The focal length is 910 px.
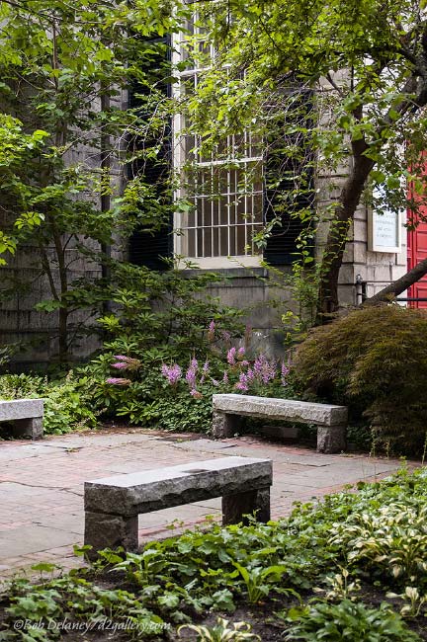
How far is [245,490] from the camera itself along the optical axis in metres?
6.09

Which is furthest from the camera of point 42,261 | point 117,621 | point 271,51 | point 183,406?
point 42,261

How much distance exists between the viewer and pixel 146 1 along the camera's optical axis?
324 inches

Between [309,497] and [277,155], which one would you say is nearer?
[309,497]

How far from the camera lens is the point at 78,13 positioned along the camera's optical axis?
7.52 m

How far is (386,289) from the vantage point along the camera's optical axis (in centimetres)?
1133

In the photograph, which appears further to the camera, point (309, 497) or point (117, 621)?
point (309, 497)

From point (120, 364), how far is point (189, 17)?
4.53 m

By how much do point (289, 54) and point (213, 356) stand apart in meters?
4.89

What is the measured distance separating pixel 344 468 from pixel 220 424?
96.4 inches

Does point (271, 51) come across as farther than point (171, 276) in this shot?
No

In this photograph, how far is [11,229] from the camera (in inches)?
535

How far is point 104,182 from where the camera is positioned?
1198 cm

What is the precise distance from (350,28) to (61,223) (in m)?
5.67

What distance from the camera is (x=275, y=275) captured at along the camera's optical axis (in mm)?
13555

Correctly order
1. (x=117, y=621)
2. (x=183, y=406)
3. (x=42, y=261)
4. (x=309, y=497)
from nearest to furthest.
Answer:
(x=117, y=621), (x=309, y=497), (x=183, y=406), (x=42, y=261)

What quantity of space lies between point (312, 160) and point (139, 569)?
870 centimetres

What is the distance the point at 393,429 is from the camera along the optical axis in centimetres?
944

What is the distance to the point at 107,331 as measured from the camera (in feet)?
45.0

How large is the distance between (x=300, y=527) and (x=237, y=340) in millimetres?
8170

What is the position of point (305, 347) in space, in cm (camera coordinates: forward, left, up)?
(1042, -105, -30)

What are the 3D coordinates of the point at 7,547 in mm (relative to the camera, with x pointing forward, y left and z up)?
(5859, 1323, -1456)

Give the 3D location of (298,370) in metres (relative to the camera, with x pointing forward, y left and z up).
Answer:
(10.54, -0.99, -0.58)
